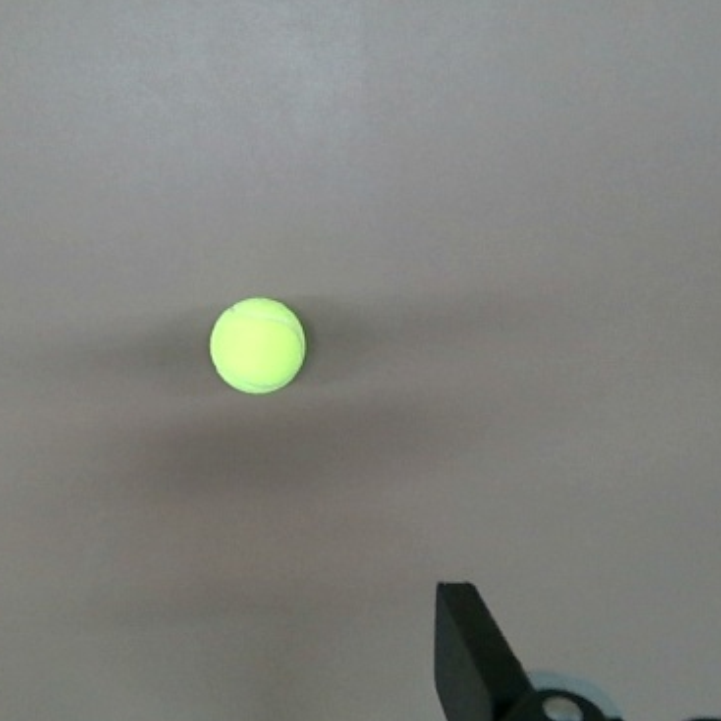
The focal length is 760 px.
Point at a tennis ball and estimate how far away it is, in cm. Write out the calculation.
Location: (260, 348)
Endpoints: (209, 345), (307, 345)
Size in pixels = 307 - 209 = 98 px
Real size ≈ 6.3 cm
Depth = focal length * real size / size in pixels = 760 * 6.3 / 98 = 48.9 cm
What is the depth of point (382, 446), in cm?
57.6
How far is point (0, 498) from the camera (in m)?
0.591
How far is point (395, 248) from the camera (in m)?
0.548
